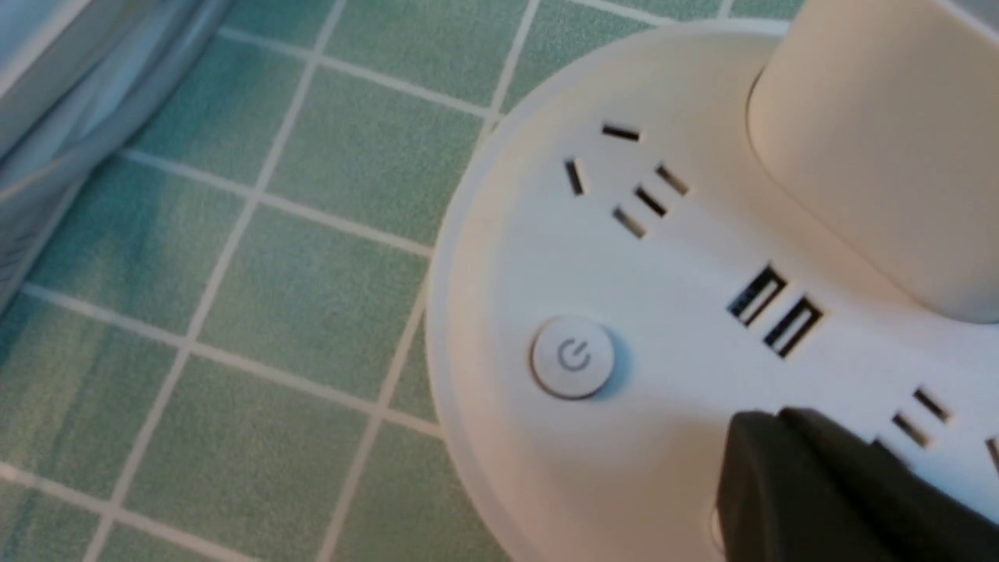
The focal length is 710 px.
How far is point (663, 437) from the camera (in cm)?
12.8
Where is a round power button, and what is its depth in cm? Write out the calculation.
Pixel: (574, 346)
Edge pixels: (531, 357), (614, 357)
Span in the image = 614 - 531 = 83 px
Real span: about 1.5 cm
Depth = focal length * real span / span in the image = 710 * 1.5 / 83 = 12.8 cm
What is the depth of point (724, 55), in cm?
14.7
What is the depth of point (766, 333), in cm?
13.3
